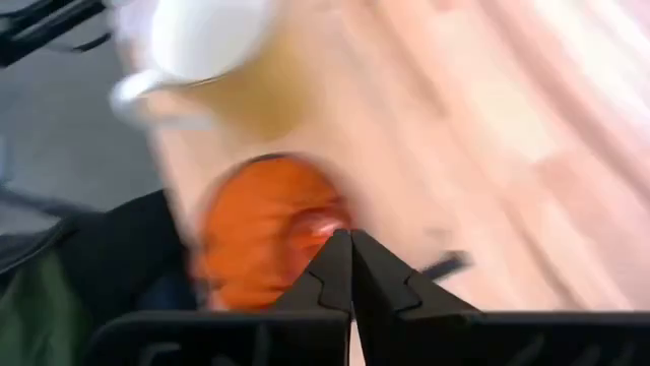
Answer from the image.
deeper object, the spot at pixel column 142, row 219 vs the spot at pixel column 345, row 301:
the spot at pixel column 142, row 219
the spot at pixel column 409, row 35 z-depth:
46.0 centimeters
the spot at pixel column 38, row 106 camera depth:
142.1 centimeters
distance from camera to the spot at pixel column 386, row 128:
43.8 centimeters
the spot at pixel column 473, row 20 depth:
44.7 centimeters
spatial distance the spot at pixel column 38, row 106 to the spot at pixel column 442, row 132:
174.1 centimeters
viewer distance to the spot at pixel column 442, row 132:
42.3 centimeters
